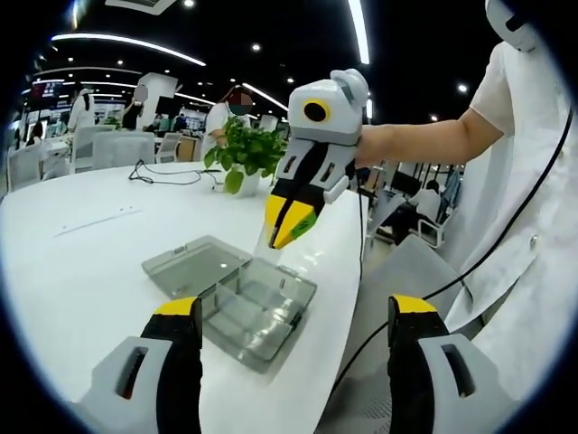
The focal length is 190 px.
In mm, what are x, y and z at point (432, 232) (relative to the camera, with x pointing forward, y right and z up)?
(2011, 1826, -223)

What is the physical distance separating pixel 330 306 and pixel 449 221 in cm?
256.0

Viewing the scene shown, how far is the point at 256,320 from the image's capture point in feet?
0.773

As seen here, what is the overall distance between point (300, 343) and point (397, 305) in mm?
182

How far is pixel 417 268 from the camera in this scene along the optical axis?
0.844 feet

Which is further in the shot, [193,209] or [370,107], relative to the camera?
[370,107]

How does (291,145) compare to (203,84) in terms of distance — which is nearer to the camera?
(291,145)

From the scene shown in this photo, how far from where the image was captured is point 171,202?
1.645 feet

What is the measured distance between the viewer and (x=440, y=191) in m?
2.169

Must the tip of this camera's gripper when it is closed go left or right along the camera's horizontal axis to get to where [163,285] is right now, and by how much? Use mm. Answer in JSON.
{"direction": "left", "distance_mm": 180}

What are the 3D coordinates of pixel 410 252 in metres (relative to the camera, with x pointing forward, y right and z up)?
(0.307, 0.222, -0.070)

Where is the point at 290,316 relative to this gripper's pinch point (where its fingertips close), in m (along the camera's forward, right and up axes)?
(0.142, -0.008, -0.093)

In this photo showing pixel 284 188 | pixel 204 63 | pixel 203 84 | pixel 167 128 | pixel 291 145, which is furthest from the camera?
pixel 203 84

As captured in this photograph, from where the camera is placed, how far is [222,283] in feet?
0.784

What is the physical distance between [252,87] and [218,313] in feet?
18.502

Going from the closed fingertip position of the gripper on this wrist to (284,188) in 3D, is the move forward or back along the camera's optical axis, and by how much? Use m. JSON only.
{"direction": "forward", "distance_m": 0.070}

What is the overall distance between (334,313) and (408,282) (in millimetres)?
133

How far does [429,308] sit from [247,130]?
0.743m

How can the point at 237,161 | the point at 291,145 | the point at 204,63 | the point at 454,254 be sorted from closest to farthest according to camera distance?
the point at 291,145 → the point at 237,161 → the point at 454,254 → the point at 204,63

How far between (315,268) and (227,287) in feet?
0.690

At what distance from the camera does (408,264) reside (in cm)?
28.7

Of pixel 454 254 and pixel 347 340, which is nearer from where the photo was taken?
pixel 347 340

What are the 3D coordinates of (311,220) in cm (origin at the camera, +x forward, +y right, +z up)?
(17.0, 1.6, -0.4)

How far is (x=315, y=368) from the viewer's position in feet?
0.589

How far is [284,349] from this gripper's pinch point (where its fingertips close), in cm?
14.3

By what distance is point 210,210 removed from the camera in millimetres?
537

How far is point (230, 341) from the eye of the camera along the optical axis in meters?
0.154
